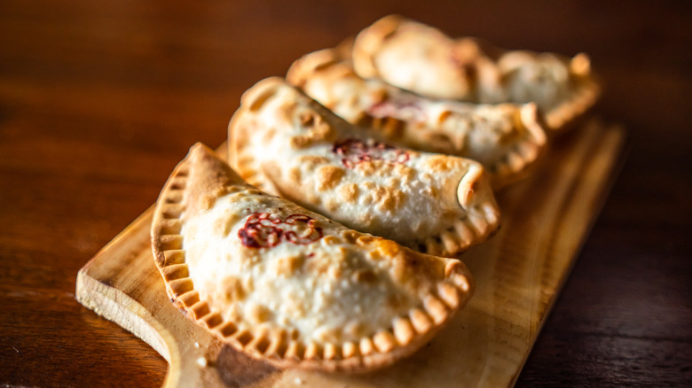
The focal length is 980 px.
the red filling showing through crust located at (279, 230) overall length (metres): 0.034
